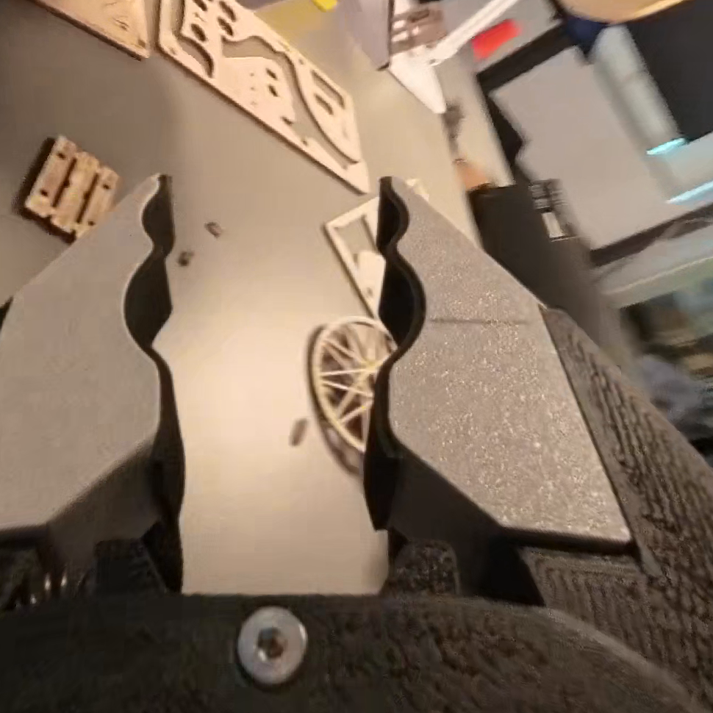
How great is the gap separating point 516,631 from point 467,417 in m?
0.027

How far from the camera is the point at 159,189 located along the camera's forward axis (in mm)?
118

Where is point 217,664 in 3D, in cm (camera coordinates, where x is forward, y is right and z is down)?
(5.4, -1.2, 2.5)

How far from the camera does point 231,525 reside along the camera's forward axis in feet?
0.663

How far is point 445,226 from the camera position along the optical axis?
0.376 ft

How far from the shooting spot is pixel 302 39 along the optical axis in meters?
0.376

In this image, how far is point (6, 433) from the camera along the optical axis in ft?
0.235

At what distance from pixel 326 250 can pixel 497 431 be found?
242mm

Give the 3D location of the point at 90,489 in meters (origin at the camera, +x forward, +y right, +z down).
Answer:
(0.067, -0.030, 0.014)

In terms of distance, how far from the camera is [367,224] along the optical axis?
0.358 metres

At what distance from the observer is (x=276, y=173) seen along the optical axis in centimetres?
29.3

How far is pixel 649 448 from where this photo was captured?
0.262 feet

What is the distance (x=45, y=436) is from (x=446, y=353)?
0.179 ft

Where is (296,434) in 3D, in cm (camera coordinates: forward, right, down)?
(24.3, -2.6, 2.8)

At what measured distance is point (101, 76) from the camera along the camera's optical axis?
20.6cm
